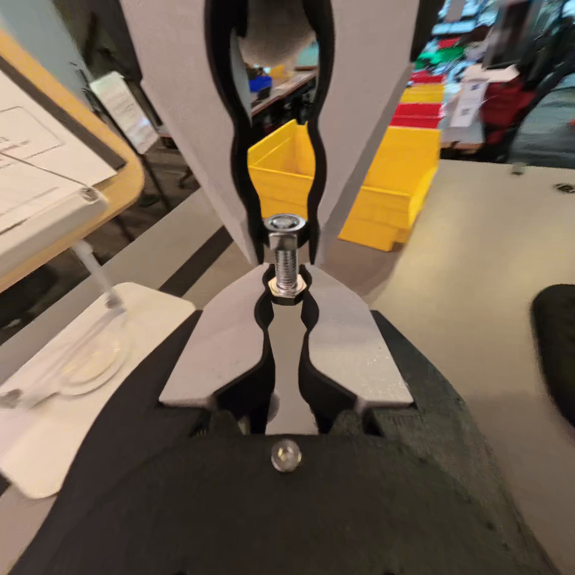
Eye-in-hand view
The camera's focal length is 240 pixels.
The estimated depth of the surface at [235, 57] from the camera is eight centimetres.
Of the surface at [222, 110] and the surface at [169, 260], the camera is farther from the surface at [169, 260].
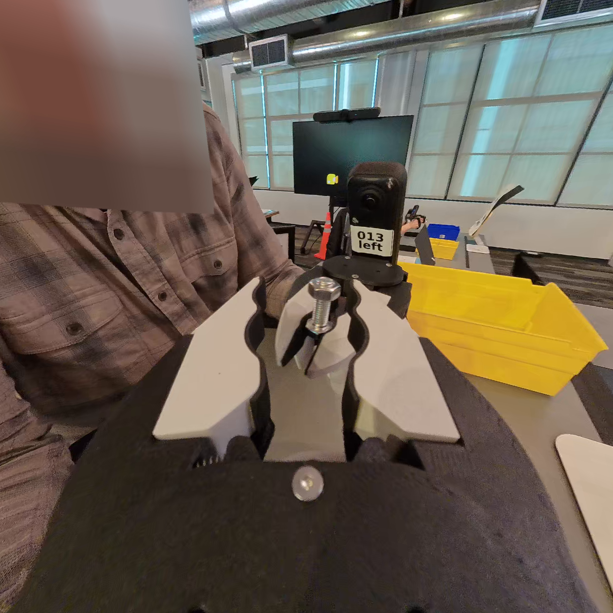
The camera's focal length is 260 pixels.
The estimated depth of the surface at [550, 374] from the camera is thirty-six centimetres.
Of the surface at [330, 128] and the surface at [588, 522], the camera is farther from the surface at [330, 128].
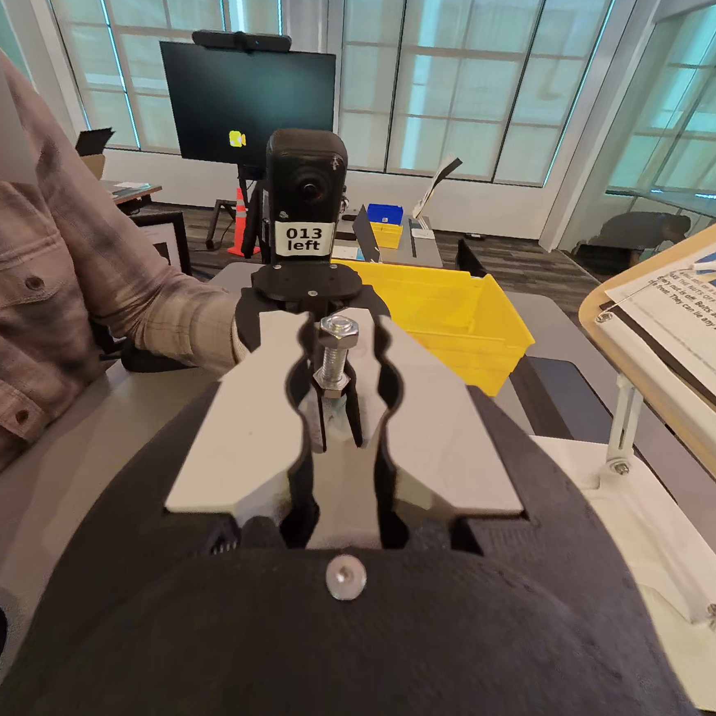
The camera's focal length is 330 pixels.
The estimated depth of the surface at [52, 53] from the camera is three hundred eighty-five centimetres.
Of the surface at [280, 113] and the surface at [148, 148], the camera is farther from the surface at [148, 148].
